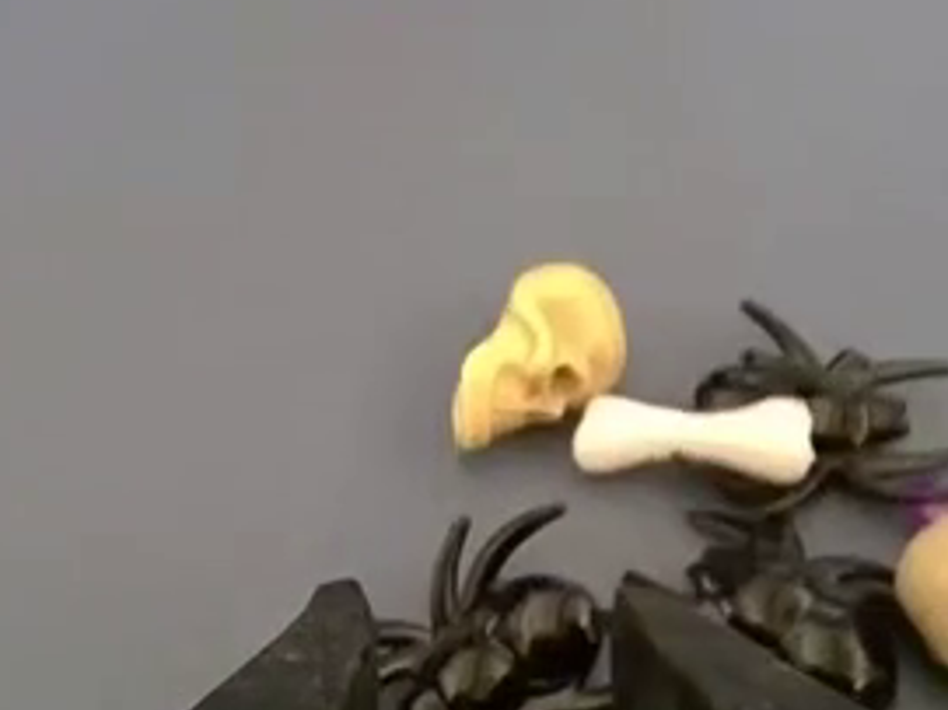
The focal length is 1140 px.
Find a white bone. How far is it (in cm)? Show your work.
Pixel: (690, 435)
Edges: (571, 440), (813, 440)
Size in pixels = 813 - 571 = 242 px
Real size: about 2.5 cm
Distance = focal length * real size / size in pixels = 1140 * 2.5 / 242 = 11.8 cm
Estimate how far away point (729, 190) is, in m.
0.147
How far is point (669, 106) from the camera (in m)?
0.157
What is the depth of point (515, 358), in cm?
12.3
